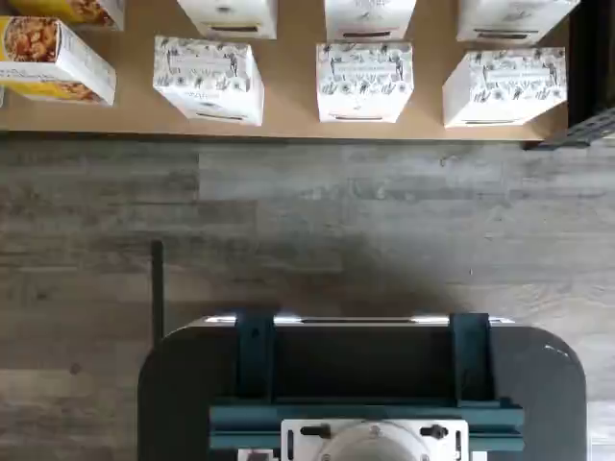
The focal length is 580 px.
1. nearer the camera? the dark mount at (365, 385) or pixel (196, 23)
dark mount at (365, 385)
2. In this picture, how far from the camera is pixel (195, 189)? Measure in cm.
98.5
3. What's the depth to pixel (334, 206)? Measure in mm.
978
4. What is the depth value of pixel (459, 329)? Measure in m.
0.618
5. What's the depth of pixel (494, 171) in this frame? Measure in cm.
97.1
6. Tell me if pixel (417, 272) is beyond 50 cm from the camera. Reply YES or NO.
YES
